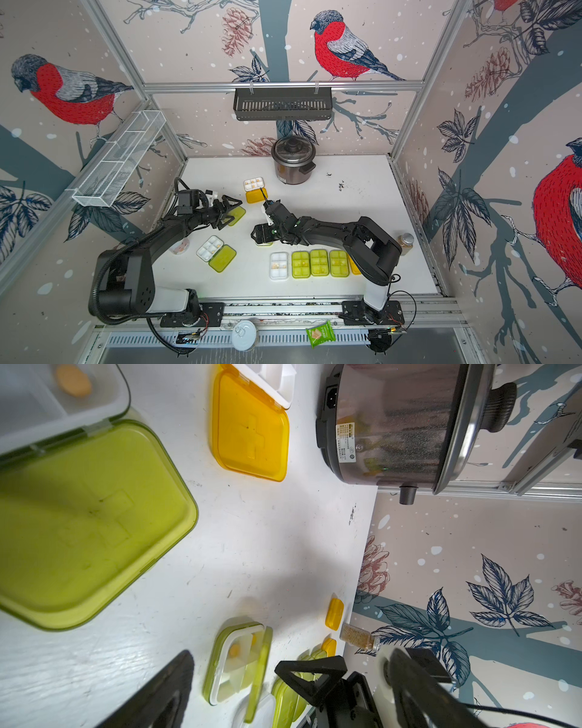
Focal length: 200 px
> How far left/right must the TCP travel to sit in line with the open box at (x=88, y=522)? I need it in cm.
left by 11 centimetres
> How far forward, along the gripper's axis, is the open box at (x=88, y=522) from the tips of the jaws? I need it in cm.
about 4 centimetres
